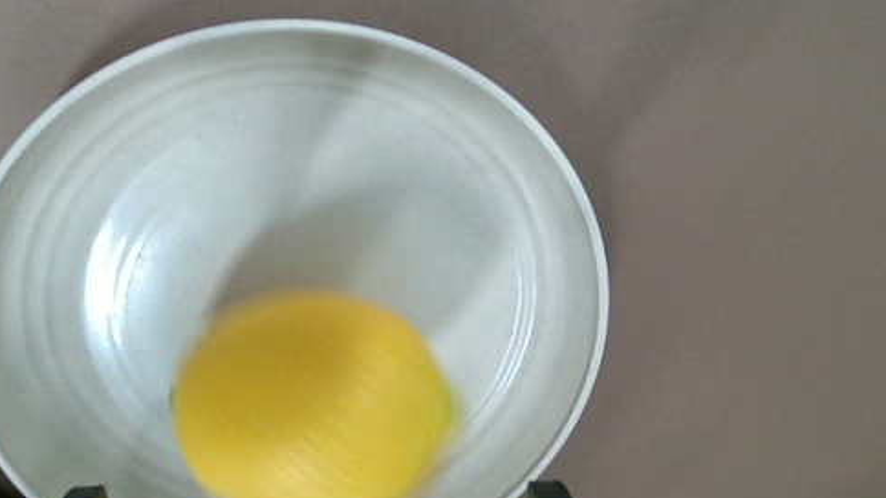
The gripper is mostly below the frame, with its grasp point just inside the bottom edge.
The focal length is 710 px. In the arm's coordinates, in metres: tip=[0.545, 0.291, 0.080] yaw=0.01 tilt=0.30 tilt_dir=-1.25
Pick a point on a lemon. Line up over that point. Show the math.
Lemon: pixel (312, 398)
Going straight down, the gripper lands at: (314, 402)
Gap right in the image ≈ -0.001 m
Gap up in the image ≈ 0.000 m
Image right, in the arm's axes = (cos(yaw), sin(yaw)) = (cos(0.01), sin(0.01)) = (1.000, 0.010)
Image up, in the arm's axes = (-sin(yaw), cos(yaw)) = (-0.010, 1.000)
Move = gap right × image right + gap up × image up = -0.001 × (1.000, 0.010) + 0.000 × (-0.010, 1.000) = (-0.001, 0.000) m
New position = tip + move = (0.545, 0.291) + (-0.001, 0.000) = (0.544, 0.291) m
Distance to move = √((-0.001)² + 0.000²) = 0.001 m
Lined up to begin with (within 0.02 m)? 0.001 < 0.02, so yes
